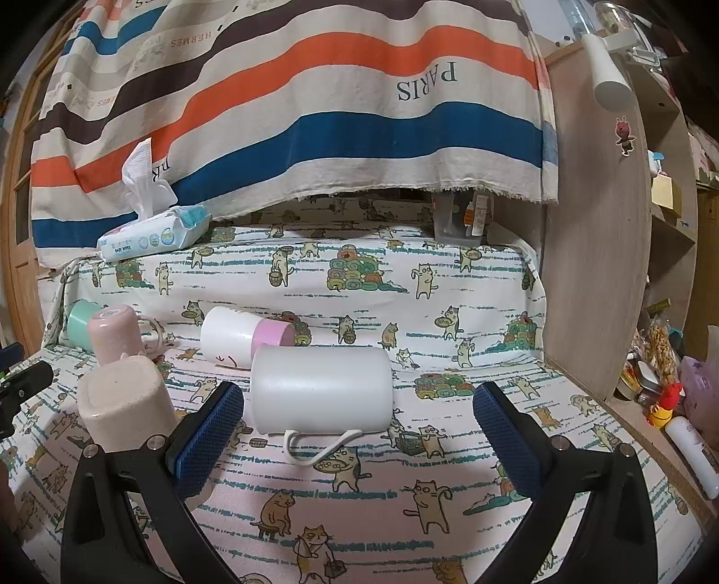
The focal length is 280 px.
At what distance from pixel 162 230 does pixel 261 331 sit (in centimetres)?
23.7

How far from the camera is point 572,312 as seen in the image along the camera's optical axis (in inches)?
12.30

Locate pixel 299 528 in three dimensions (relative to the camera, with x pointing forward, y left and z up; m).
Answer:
(0.136, 0.040, -0.150)

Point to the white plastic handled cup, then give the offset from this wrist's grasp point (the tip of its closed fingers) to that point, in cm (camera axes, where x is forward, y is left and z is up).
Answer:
[321, 391], offset (7.2, 3.0, -3.0)

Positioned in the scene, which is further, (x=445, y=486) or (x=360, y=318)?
(x=360, y=318)

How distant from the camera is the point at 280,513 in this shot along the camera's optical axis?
14.6 cm

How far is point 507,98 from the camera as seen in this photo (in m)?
0.257

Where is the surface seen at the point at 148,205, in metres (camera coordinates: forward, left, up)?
(0.350, 0.362, 0.169)

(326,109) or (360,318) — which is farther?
(360,318)

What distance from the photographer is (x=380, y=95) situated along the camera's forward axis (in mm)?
313

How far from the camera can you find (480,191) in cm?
33.8

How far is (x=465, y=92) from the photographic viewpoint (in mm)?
253

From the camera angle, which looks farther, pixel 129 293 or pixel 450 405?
pixel 129 293

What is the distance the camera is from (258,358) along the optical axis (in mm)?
208

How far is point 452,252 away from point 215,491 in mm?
394

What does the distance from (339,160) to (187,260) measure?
0.261 meters

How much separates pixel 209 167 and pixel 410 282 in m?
0.380

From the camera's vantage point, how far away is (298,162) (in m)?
0.315
